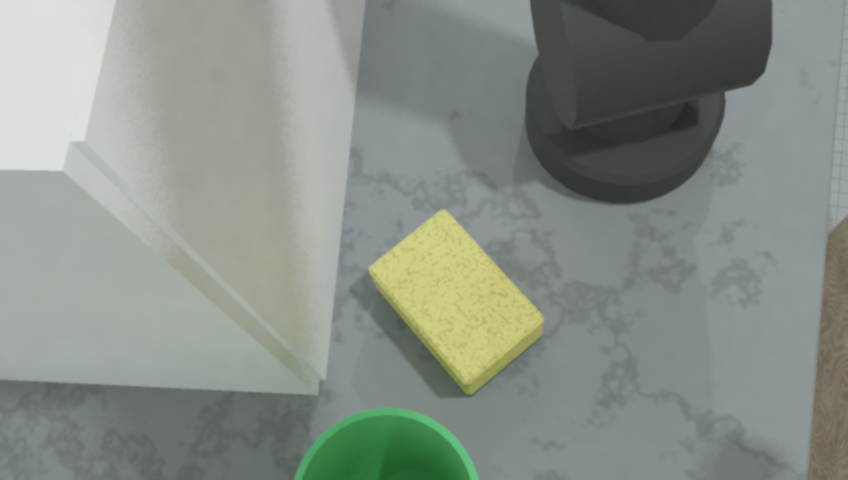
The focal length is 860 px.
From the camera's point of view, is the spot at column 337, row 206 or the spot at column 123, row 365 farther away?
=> The spot at column 337, row 206.
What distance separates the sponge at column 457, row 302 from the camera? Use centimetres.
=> 46.2 centimeters.
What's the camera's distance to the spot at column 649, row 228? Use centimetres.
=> 50.9 centimeters.
